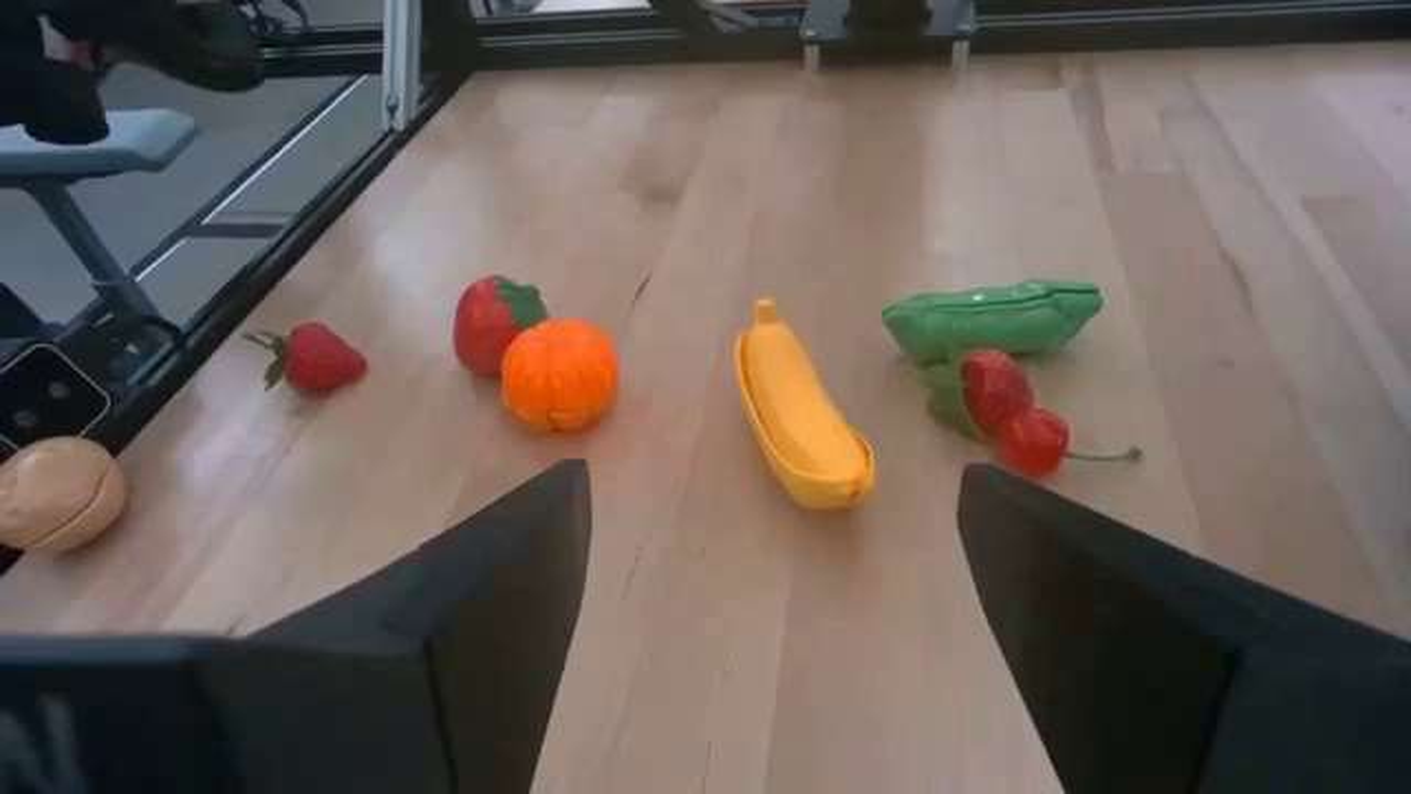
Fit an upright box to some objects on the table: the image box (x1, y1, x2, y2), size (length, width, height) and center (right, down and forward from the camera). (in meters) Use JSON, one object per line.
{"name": "yellow banana", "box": [736, 300, 873, 507], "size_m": [0.090, 0.032, 0.039], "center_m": [0.035, 0.013, 0.285]}
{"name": "red cherry", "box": [961, 348, 1034, 437], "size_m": [0.027, 0.025, 0.027], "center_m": [0.115, 0.002, 0.291]}
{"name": "green pea pod", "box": [919, 355, 985, 441], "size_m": [0.032, 0.017, 0.020], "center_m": [0.101, 0.002, 0.298]}
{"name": "orange pumpkin", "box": [500, 320, 617, 430], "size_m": [0.048, 0.037, 0.039], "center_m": [-0.062, -0.004, 0.316]}

